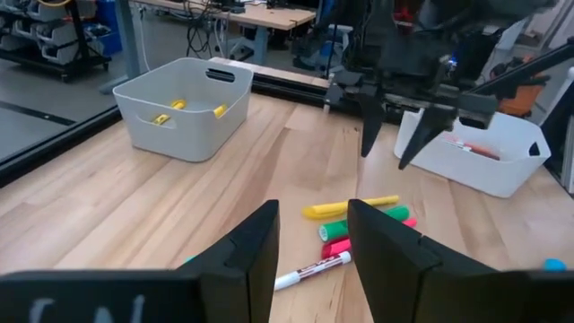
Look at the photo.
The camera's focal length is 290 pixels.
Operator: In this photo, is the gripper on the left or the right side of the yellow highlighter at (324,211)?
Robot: Left
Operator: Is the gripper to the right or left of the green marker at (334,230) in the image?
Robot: Left
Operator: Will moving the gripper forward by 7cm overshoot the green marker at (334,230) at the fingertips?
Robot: Nope
